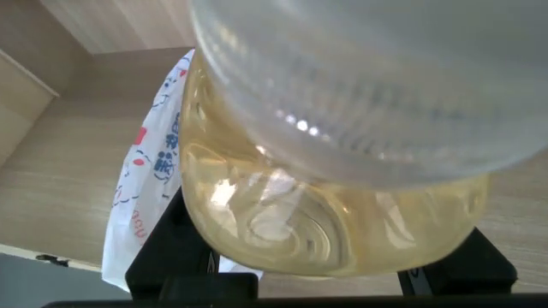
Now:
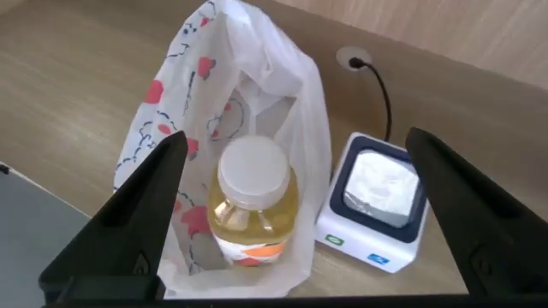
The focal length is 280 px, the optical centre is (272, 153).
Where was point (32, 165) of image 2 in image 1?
[83, 250]
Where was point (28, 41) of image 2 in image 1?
[47, 155]
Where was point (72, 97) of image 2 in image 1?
[94, 186]
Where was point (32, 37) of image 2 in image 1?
[48, 151]
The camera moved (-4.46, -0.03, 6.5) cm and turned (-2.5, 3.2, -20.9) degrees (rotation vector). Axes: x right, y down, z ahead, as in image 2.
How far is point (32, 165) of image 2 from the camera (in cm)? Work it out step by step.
Match in image 1: (83, 250)
Lens distortion: small
With the camera's turn undone = (83, 250) rotated by (2.5, -3.2, 20.9) degrees = (40, 162)
Disparity in x = 40 − 32 = 8 px, too small to triangulate
Depth ≈ 31.8 cm
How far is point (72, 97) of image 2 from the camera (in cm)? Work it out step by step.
Match in image 1: (94, 186)
Lens distortion: small
With the camera's turn undone = (94, 186) rotated by (2.5, -3.2, 20.9) degrees = (73, 104)
Disparity in y = 104 − 97 = 7 px, too small to triangulate
Depth ≈ 37.9 cm
